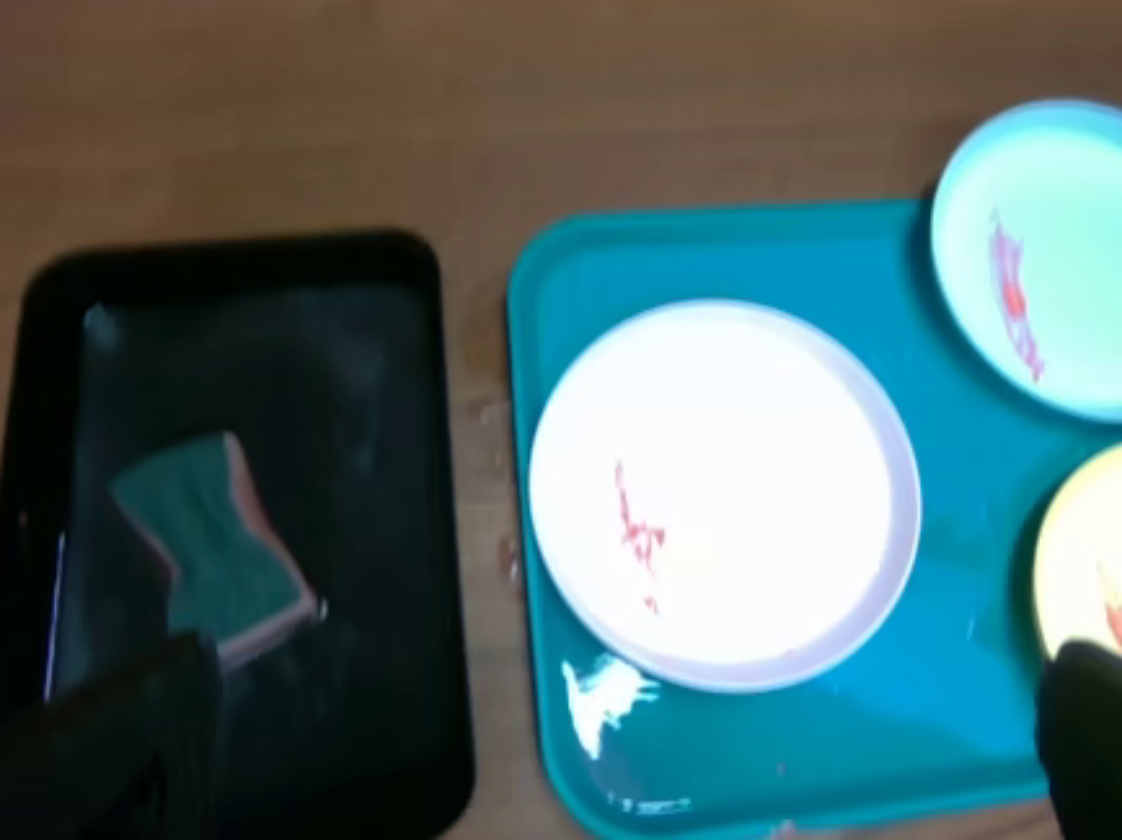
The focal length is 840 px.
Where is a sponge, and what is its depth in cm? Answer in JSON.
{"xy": [184, 494], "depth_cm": 35.6}
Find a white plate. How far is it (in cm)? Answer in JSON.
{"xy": [719, 469], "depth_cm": 41.5}
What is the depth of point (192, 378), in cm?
40.6
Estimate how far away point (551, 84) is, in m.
0.499
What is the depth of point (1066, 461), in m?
0.438
